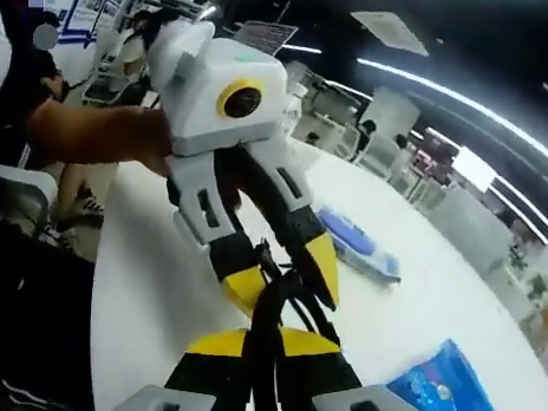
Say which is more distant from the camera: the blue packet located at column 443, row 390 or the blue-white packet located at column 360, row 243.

blue-white packet

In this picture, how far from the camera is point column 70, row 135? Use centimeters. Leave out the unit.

21.2

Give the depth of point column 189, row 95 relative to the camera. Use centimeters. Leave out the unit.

11.6

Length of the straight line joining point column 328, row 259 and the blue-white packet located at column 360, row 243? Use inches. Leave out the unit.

9.1

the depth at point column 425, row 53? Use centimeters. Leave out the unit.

244.3

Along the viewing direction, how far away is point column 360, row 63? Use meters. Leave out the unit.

4.381

